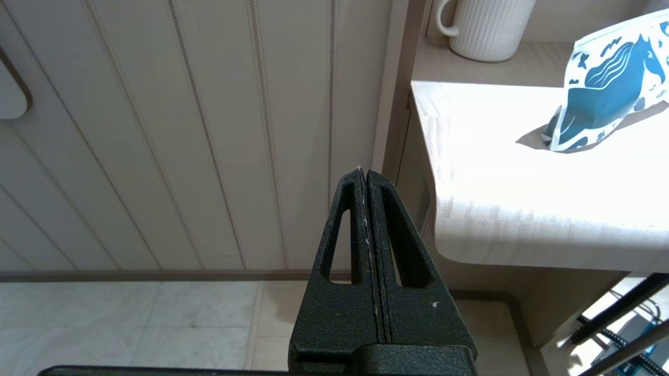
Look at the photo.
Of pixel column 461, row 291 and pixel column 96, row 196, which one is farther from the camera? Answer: pixel column 461, row 291
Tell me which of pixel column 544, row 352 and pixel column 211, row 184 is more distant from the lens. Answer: pixel column 544, row 352
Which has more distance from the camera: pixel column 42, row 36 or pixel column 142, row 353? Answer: pixel column 142, row 353
